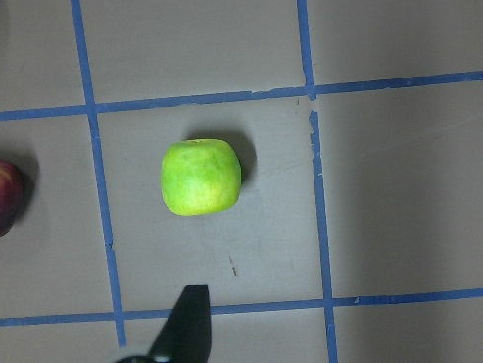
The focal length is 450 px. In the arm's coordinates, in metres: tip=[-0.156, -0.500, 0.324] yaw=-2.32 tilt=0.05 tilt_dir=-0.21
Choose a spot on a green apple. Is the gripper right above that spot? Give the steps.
Green apple: pixel (200, 179)
Going straight down, the gripper lands at: (331, 160)
Error right in the picture ~ -0.123 m
Error up in the picture ~ -0.005 m
Picture right, in the arm's axes = (cos(yaw), sin(yaw)) = (cos(-2.32), sin(-2.32)) = (-0.681, -0.732)
Picture up, in the arm's axes = (-sin(yaw), cos(yaw)) = (0.732, -0.681)
Move = error right * picture right + error up * picture up = -0.123 * (-0.681, -0.732) + (-0.005) * (0.732, -0.681) = (0.080, 0.093) m
New position = tip + move = (-0.156, -0.500) + (0.080, 0.093) = (-0.076, -0.407) m
Distance to move = sqrt(0.080**2 + 0.093**2) = 0.123 m
Lined up (within 0.02 m)? 0.123 >= 0.02, so no
